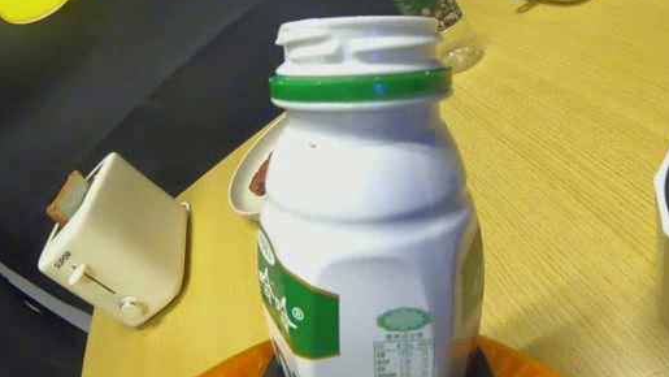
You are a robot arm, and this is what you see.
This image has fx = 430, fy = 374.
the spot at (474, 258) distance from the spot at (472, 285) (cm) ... 0.8
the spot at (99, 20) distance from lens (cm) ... 58.5
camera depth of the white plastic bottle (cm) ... 8.2
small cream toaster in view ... yes
